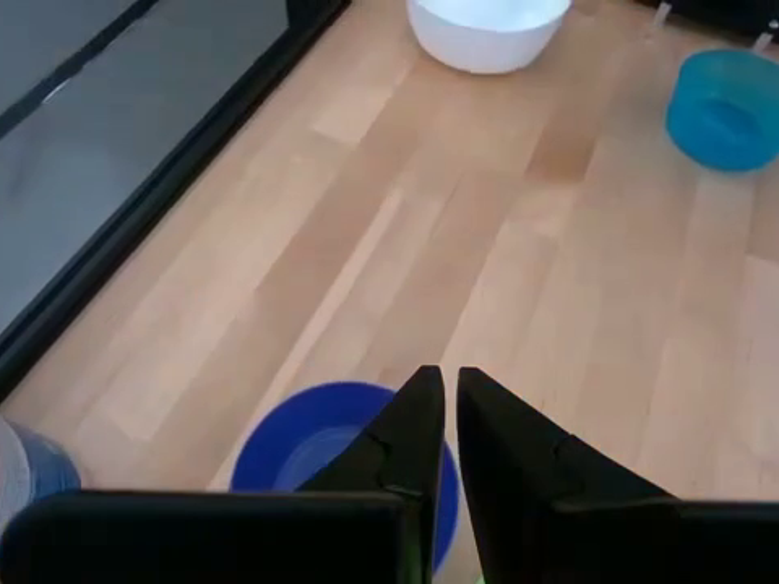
Operator: Determine the displacement, expressed in the gripper frame, that brings the fingertips to the blue bowl seen at 301,461. (in cm)
Robot: left by 7.0, down by 14.8, forward by 17.0
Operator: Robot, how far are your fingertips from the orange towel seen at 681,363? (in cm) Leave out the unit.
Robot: not in view
